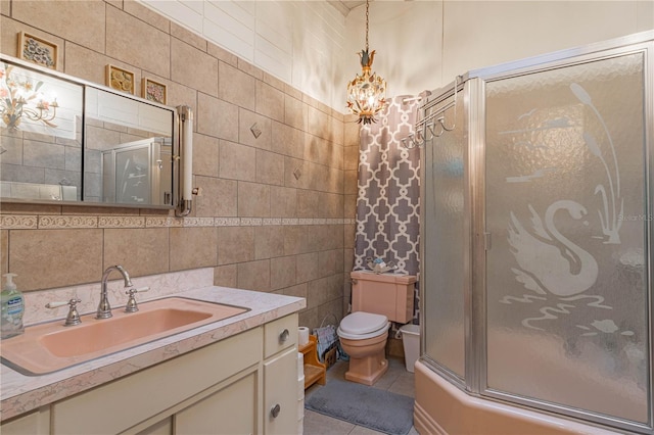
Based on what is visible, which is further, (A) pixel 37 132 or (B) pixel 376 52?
(B) pixel 376 52

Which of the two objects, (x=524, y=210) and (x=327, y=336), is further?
(x=327, y=336)

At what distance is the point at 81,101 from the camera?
1402 millimetres

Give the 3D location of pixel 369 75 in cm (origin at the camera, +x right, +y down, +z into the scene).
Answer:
(35, -118, 289)

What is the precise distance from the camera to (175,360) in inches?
41.2

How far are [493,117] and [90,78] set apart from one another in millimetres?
1899

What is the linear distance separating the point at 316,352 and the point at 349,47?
285cm

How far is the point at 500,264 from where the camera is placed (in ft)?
5.94

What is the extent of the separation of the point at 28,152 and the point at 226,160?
0.99 meters

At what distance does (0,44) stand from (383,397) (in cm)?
269

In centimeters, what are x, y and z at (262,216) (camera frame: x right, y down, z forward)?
(-45, 0, 243)

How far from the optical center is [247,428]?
133cm

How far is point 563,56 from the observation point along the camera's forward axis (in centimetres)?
168

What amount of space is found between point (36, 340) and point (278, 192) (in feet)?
5.54

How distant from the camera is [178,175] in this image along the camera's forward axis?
180 cm

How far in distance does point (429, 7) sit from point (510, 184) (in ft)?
6.95

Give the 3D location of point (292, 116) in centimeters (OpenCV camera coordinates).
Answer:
(-27, -78, 273)

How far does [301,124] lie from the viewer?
2.84 m

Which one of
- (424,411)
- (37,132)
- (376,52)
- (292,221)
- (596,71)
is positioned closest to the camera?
(37,132)

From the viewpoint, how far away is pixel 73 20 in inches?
55.4

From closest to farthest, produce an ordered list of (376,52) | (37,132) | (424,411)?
(37,132) → (424,411) → (376,52)

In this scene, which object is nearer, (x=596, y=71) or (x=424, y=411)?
(x=596, y=71)

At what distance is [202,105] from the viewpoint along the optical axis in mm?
1966
